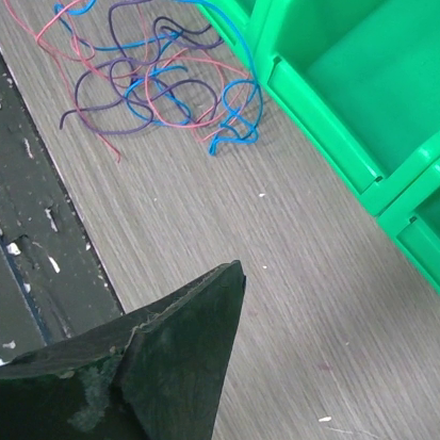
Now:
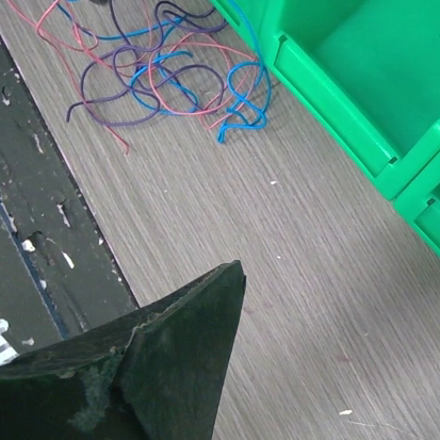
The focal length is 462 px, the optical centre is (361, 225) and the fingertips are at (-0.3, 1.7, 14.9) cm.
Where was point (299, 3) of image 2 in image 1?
[294, 27]
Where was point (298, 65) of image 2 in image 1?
[291, 85]
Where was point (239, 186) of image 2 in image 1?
[228, 197]
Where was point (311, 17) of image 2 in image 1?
[304, 40]
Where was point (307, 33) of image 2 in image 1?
[299, 55]
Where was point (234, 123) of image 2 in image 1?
[226, 136]
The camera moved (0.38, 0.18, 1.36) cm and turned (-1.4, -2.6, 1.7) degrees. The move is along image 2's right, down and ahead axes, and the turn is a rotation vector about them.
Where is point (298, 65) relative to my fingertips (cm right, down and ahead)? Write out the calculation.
In image 1: (291, 85)
Lens distortion: small
Without the rotation = (291, 85) rotated by (1.4, 2.6, -1.7) degrees = (308, 75)
Disparity in x = 308 - 298 = 10 px
Pixels from centre = 308 - 361 = -53 px
Depth = (focal length × move right - pixels from centre × move ahead) / disparity = (462 × 0.38 - (-53) × 1.36) / 10 = (175.56 - (-72.08)) / 10 = 247.64 / 10 = 24.8 cm
Right of the camera = (x - centre x) × depth / focal length = (298 - 361) × 24.8 / 462 = -3.4 cm
Down from the camera = (y - centre y) × depth / focal length = (65 - 225) × 24.8 / 462 = -8.6 cm
From the fingertips = (right, down, depth) - fingertips = (-3.4, -8.6, 24.8) - (-0.3, 1.7, 14.9) = (-3.1, -10.3, 9.9) cm
If I closed now, would that point be between the fingertips? no
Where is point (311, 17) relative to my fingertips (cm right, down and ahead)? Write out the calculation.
In image 1: (304, 40)
Lens distortion: small, but the point shifts too little to triangulate reliably
Estimated depth ≈ 26.5 cm
Right of the camera = (x - centre x) × depth / focal length = (311 - 361) × 26.5 / 462 = -2.9 cm
Down from the camera = (y - centre y) × depth / focal length = (17 - 225) × 26.5 / 462 = -11.9 cm
From the fingertips = (right, down, depth) - fingertips = (-2.9, -11.9, 26.5) - (-0.3, 1.7, 14.9) = (-2.6, -13.6, 11.6) cm
If I closed now, would that point be between the fingertips? no
